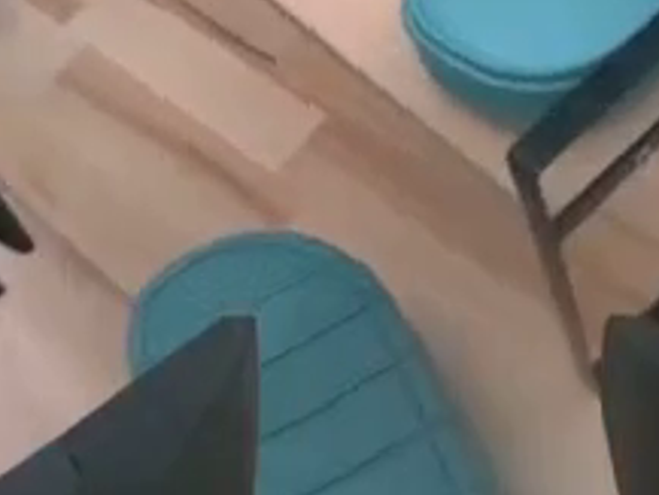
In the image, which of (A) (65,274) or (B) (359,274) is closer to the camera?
(B) (359,274)

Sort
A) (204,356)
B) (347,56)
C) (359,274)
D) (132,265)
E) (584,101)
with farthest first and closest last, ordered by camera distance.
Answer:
(132,265)
(359,274)
(347,56)
(584,101)
(204,356)

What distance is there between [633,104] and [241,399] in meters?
0.20

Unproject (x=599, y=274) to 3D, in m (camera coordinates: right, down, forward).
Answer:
(0.114, 0.011, 0.415)

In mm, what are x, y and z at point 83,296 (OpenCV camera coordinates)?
(-125, 24, 507)

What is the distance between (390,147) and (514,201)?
21.0 centimetres

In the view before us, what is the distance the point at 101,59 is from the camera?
586mm

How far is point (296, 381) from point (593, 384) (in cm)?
11.8

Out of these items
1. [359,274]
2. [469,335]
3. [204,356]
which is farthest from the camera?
[469,335]

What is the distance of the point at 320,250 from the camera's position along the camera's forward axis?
0.39 metres

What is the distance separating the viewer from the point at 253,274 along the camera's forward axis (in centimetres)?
39.5

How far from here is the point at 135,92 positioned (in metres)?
0.56

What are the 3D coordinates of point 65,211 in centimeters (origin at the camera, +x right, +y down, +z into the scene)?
(-14.4, -2.1, 53.9)

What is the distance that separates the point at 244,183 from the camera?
504 millimetres

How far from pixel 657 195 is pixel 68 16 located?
38.3 cm

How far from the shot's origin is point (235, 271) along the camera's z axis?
1.311 ft

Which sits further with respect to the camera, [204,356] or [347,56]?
[347,56]

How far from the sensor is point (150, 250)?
1.660 feet

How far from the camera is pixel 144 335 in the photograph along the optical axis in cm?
40.0

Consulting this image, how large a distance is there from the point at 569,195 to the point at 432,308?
0.18 meters

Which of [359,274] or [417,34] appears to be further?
[359,274]

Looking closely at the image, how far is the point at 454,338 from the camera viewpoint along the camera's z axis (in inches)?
16.74

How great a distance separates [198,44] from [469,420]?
0.28 m
